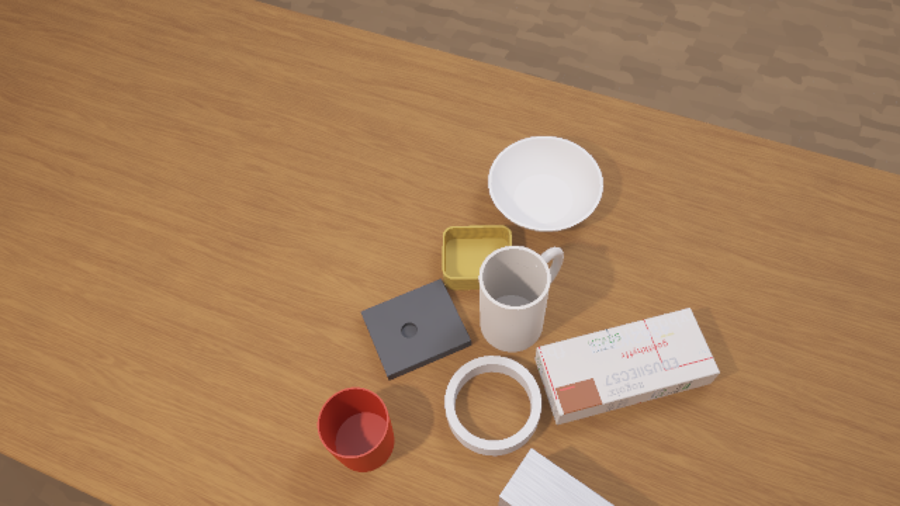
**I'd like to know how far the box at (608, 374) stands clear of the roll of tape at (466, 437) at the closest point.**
9 millimetres

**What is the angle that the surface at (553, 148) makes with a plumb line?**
29°

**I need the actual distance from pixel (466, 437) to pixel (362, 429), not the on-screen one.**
105 millimetres

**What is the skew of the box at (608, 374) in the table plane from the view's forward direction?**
81°

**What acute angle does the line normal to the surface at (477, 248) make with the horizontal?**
90°

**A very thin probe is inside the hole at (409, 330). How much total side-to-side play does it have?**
17 millimetres

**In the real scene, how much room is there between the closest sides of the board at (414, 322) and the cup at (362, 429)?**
35 millimetres

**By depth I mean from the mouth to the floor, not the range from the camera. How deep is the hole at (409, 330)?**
7 millimetres

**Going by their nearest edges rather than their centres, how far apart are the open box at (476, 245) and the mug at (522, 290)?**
7 millimetres

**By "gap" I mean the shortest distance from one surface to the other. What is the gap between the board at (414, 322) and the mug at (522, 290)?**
16 millimetres

